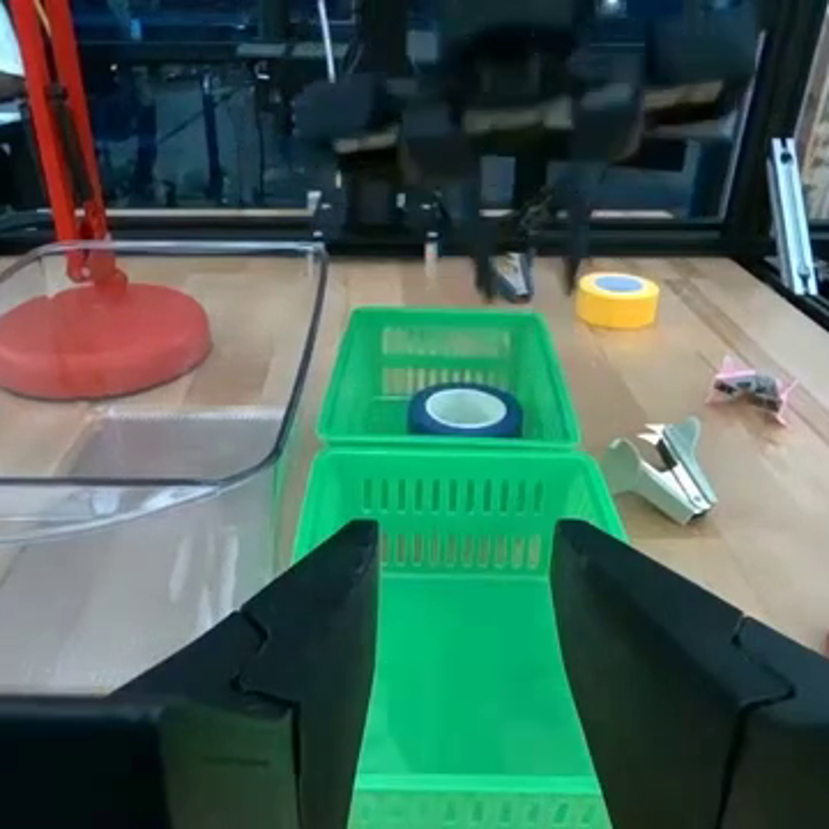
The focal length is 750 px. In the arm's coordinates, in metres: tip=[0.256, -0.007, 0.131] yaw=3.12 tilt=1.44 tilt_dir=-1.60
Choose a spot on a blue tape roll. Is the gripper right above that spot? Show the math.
Blue tape roll: at (461, 411)
Going straight down, the gripper lands: below the image
Error right in the image ≈ 0.029 m
Error up in the image ≈ 0.275 m
Image right, in the arm's axes = (cos(yaw), sin(yaw)) = (cos(3.12), sin(3.12)) = (-1.000, 0.022)
Image up, in the arm's axes = (-sin(yaw), cos(yaw)) = (-0.022, -1.000)
Move = error right × image right + error up × image up = 0.029 × (-1.000, 0.022) + 0.275 × (-0.022, -1.000) = (-0.035, -0.274) m
Target = tip + move = (0.256, -0.007) + (-0.035, -0.274) = (0.221, -0.281) m
Length of the move = √((-0.035)² + (-0.274)²) = 0.276 m
Lined up (within 0.02 m)? 0.276 ≥ 0.02, so no
